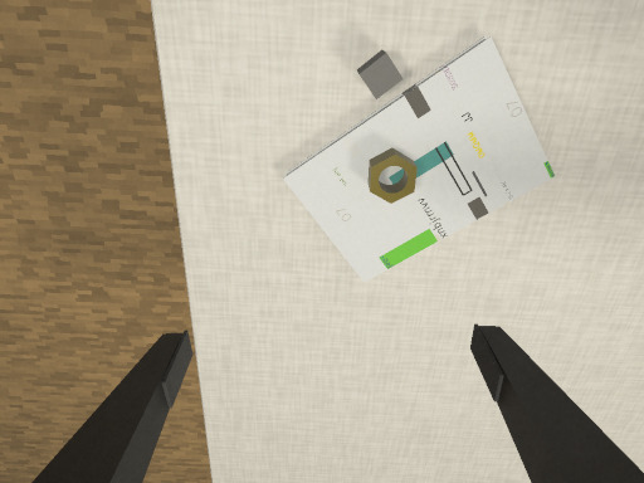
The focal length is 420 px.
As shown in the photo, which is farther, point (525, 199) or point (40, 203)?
point (40, 203)

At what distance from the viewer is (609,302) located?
460 millimetres

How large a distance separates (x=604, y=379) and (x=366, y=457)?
321 mm

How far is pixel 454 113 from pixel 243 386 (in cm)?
39.5

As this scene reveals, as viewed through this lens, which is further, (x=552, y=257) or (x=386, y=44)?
(x=552, y=257)

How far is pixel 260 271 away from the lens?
0.444m

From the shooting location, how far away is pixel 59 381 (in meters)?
1.527

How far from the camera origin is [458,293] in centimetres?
45.6

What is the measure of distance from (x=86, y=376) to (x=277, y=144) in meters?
1.505

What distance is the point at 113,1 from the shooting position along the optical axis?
3.124 feet

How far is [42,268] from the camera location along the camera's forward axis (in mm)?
1295

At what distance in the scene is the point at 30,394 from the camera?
61.40 inches

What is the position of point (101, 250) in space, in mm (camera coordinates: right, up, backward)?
(-661, -28, -1264)

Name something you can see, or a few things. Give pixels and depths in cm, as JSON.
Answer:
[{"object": "nut", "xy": [396, 188], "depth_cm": 37.3}, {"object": "block", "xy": [380, 74], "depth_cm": 32.3}, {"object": "book", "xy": [452, 154], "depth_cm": 36.9}]

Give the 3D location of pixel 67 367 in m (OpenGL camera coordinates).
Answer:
(-0.902, -0.448, -1.494)

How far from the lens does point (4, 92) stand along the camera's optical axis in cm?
104.8

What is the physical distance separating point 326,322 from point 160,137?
32.95 inches

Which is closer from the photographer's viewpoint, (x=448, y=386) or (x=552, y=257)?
(x=552, y=257)
